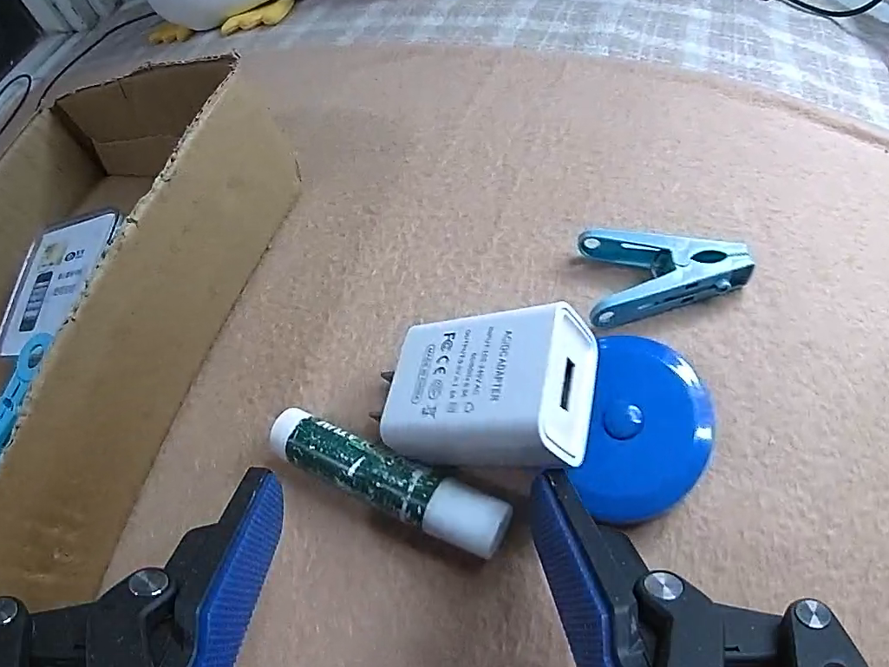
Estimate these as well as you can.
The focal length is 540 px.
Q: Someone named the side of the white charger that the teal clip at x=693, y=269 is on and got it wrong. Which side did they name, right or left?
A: Left.
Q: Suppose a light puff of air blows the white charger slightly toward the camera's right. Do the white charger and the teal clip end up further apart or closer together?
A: Closer together.
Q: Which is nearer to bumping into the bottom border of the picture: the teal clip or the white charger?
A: The white charger.
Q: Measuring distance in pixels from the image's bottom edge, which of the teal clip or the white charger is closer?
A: The white charger.
